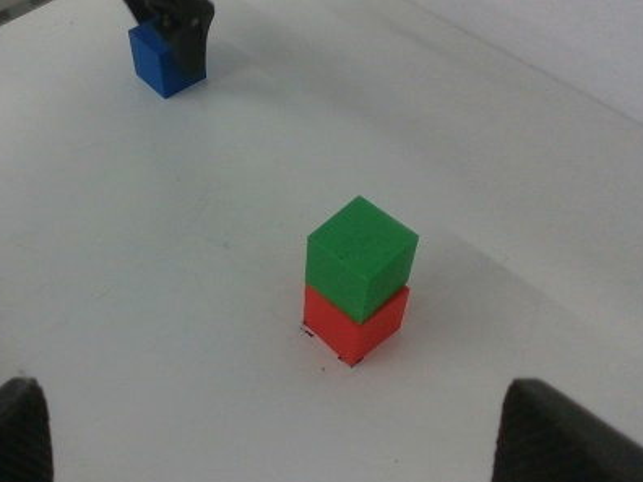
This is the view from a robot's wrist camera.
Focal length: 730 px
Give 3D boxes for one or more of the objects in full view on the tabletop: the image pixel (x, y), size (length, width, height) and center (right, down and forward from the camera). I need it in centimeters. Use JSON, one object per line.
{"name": "red cube", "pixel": [351, 341], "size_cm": [6.9, 3.4, 5.2], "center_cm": [2.1, 6.2, 51.3]}

